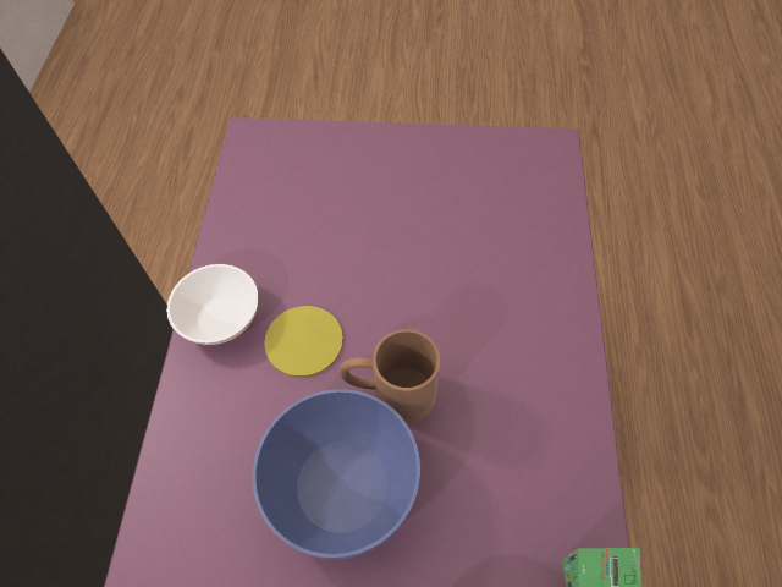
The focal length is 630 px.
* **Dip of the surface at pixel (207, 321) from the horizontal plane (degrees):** 0°
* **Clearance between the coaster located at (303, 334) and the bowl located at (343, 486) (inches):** 2.5 inches
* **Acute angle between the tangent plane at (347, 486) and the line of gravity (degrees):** 90°
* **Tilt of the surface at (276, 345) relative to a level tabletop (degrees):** 0°
